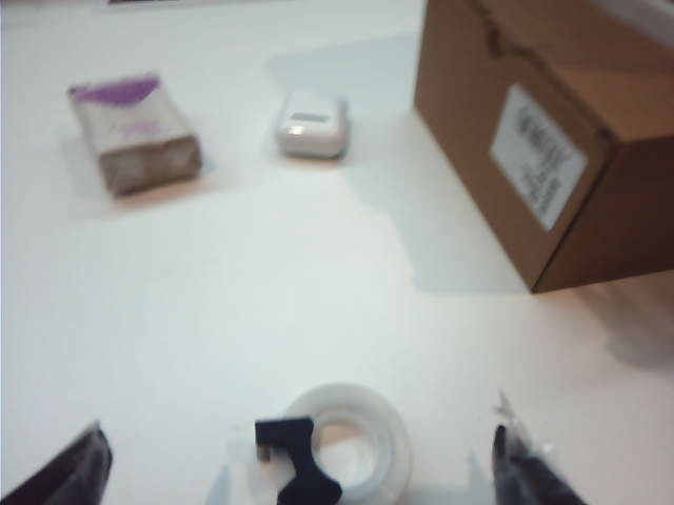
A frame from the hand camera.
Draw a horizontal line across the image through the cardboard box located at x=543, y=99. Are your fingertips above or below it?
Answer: below
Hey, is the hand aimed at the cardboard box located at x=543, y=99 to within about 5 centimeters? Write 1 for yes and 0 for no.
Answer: 0
